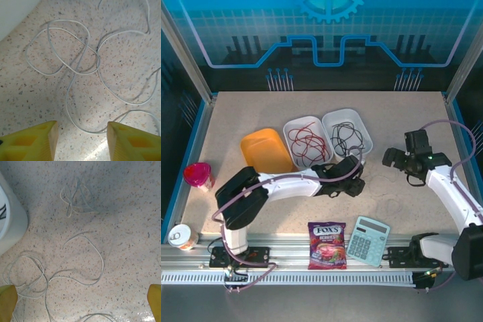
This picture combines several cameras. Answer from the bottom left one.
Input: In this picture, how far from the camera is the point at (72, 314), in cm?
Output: 21.3 cm.
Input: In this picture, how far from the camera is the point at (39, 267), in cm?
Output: 23.1 cm.
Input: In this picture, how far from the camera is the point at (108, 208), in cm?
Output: 21.3 cm.
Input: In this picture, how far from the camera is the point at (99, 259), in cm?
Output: 21.1 cm.
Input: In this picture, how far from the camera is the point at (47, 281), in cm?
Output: 22.6 cm.
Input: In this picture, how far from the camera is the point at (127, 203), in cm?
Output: 20.8 cm.
